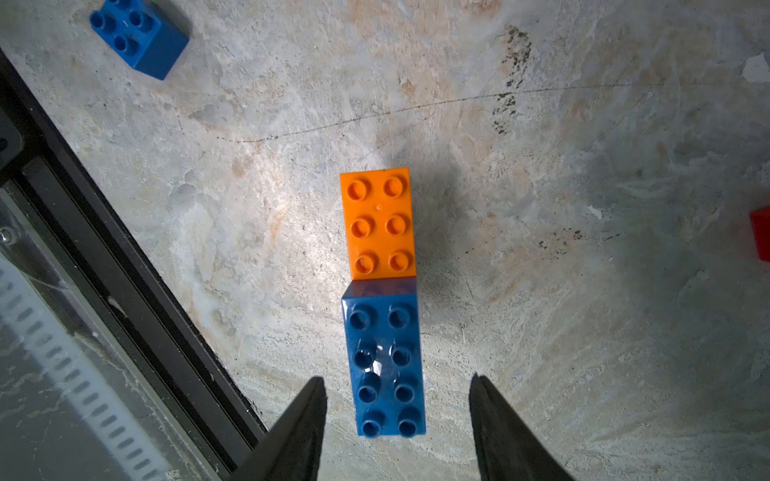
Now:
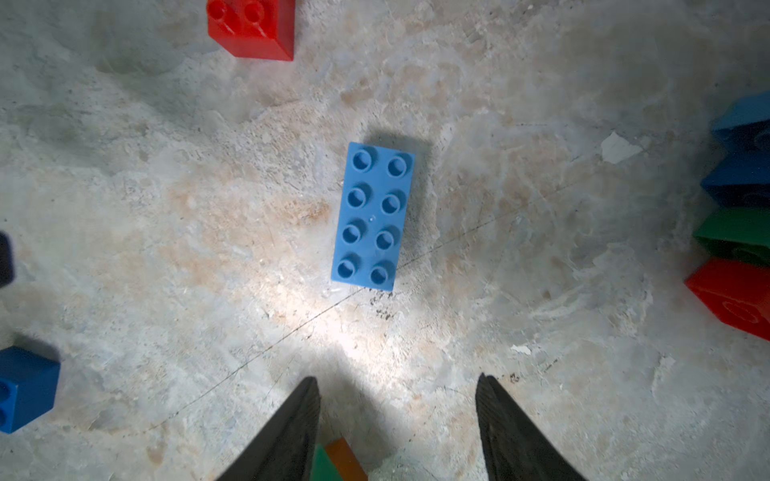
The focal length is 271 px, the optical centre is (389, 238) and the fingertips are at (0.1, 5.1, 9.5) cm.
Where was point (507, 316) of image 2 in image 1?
[598, 177]
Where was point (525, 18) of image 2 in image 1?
out of view
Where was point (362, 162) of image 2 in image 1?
out of view
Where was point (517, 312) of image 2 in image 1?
[608, 177]
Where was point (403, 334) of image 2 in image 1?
[507, 153]
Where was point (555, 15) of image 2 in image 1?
out of view
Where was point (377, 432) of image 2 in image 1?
[442, 233]
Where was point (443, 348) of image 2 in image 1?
[533, 182]
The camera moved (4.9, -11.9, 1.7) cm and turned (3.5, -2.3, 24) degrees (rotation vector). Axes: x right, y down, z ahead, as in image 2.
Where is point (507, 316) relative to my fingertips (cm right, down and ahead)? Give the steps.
In image 1: (598, 177)
Lens distortion: small
With the camera's turn undone = (598, 177) rotated by (-3.5, 2.3, -24) degrees = (570, 110)
Disparity in y = 110 - 316 = -206 px
Pixels from centre = 110 - 238 = -128 px
Depth = (focal length · move down - pixels from centre · move ahead) / disparity = (271 · (-11.9) - (-128) · 1.7) / (-206) = (-3224.9 - (-217.6)) / (-206) = -3007.3 / (-206) = 14.6 cm
Right of the camera ≈ 6.3 cm
Down from the camera ≈ 3.9 cm
From the fingertips = (right, down, depth) - fingertips = (6.3, 3.9, 14.6) - (0.1, 5.1, 9.5) = (6.2, -1.2, 5.1) cm
Would the fingertips close on that exact spot? no
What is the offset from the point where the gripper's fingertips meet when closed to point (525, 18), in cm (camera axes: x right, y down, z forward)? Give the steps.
In image 1: out of view, so can't triangulate
Depth by eye ≈ 13.4 cm
Right of the camera ≈ 6.7 cm
Down from the camera ≈ -10.2 cm
From the fingertips = (right, down, depth) - fingertips = (6.7, -10.2, 13.4) - (0.1, 5.1, 9.5) = (6.6, -15.3, 3.9) cm
Would the fingertips close on that exact spot? no
